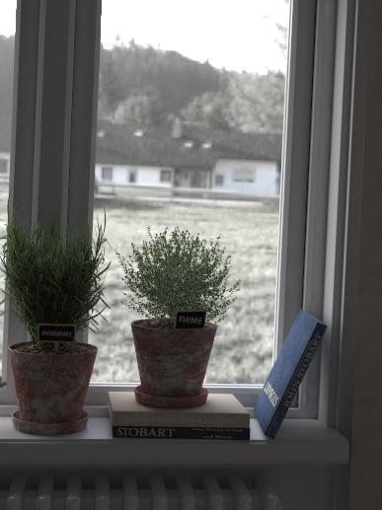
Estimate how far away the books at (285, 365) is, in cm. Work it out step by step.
Endpoints: (313, 317), (261, 429)
Actual size ~ 22.6 cm
Size in pixels = sqrt((313 - 261)**2 + (429 - 317)**2) = 123 px
Focal length ~ 880 px
Distance = focal length * actual size / size in pixels = 880 * 22.6 / 123 = 161.7 cm
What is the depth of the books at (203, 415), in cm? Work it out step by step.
Endpoints: (109, 409), (248, 411)
Actual size ~ 25.0 cm
Size in pixels = sqrt((248 - 109)**2 + (411 - 409)**2) = 139 px
Distance = focal length * actual size / size in pixels = 880 * 25.0 / 139 = 158.3 cm
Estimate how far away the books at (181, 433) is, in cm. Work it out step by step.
Endpoints: (112, 432), (249, 434)
Actual size ~ 24.7 cm
Size in pixels = sqrt((249 - 112)**2 + (434 - 432)**2) = 137 px
Distance = focal length * actual size / size in pixels = 880 * 24.7 / 137 = 158.7 cm
